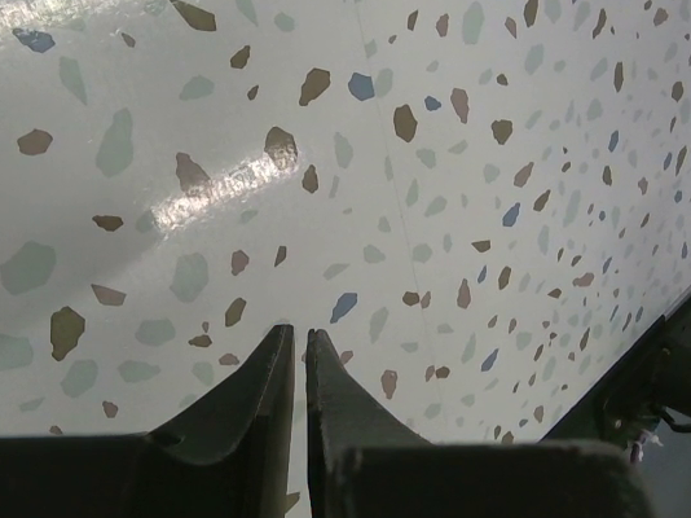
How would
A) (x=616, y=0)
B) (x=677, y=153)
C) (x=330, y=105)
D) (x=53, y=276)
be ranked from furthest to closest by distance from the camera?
(x=677, y=153) > (x=616, y=0) > (x=330, y=105) > (x=53, y=276)

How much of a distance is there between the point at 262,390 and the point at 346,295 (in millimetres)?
166

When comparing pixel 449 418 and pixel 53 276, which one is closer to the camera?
pixel 53 276

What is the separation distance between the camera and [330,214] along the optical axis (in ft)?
0.782

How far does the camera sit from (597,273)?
41.5cm

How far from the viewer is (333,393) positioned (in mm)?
93

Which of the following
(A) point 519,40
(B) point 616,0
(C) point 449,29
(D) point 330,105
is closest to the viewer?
(D) point 330,105

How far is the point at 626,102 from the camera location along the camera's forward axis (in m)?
0.373

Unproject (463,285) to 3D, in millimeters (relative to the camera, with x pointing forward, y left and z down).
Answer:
(315, -73, 16)

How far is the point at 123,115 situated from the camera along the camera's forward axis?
0.568 feet

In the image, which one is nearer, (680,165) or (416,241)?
(416,241)

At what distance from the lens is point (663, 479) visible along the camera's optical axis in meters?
0.648

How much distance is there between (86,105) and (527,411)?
37.7 cm

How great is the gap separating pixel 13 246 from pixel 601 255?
1.319 ft

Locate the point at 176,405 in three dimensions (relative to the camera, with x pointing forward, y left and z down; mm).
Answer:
(217, 73, 64)

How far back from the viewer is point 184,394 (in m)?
0.217

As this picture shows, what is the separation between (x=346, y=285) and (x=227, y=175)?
8.6 cm

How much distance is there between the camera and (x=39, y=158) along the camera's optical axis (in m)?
0.161

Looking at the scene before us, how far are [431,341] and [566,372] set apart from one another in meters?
0.184

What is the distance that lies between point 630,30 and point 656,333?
1.018ft

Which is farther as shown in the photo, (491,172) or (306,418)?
(491,172)

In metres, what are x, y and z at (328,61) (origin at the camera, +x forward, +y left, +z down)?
(0.216, 0.008, -0.085)

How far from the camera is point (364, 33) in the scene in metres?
0.223
